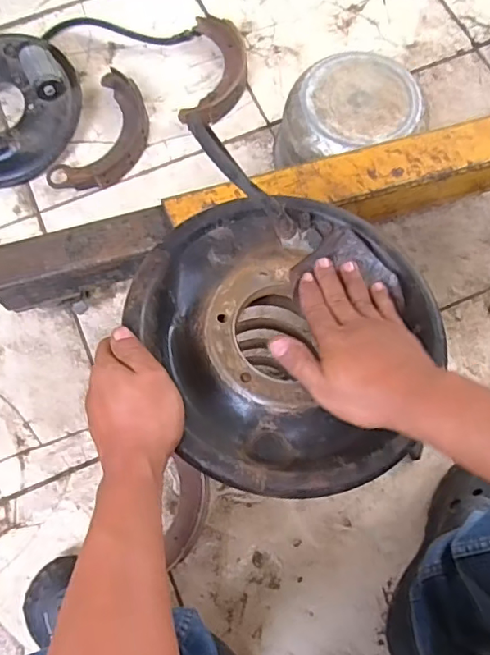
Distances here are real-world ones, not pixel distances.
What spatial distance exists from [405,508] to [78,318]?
52.7 cm

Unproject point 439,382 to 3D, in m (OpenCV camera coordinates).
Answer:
(0.129, 0.036, 0.355)

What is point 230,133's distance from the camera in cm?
89.7

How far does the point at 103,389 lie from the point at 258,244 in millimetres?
199

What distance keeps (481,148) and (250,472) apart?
0.529 meters

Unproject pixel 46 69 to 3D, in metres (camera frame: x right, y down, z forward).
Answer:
(-0.305, -0.395, 0.836)

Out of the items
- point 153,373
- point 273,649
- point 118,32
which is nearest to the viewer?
point 153,373

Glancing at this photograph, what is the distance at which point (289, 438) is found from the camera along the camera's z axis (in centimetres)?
43.8

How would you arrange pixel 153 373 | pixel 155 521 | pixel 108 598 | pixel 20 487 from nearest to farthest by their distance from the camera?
1. pixel 108 598
2. pixel 155 521
3. pixel 153 373
4. pixel 20 487

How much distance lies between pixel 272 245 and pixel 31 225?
51.1 cm

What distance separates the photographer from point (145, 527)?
0.328 metres

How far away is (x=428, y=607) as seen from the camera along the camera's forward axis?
0.546 meters

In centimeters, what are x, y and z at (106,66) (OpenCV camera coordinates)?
(-23.9, -45.1, 94.3)

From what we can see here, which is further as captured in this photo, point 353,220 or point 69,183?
point 69,183

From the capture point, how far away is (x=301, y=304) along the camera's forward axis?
1.520ft

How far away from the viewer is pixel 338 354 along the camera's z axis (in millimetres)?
407

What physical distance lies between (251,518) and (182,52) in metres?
0.779

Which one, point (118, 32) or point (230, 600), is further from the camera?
point (118, 32)

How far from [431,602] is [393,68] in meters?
0.690

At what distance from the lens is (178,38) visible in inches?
37.67

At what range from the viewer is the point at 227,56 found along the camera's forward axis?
3.015 feet

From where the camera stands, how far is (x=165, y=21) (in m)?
0.969

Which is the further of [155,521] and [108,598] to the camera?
[155,521]
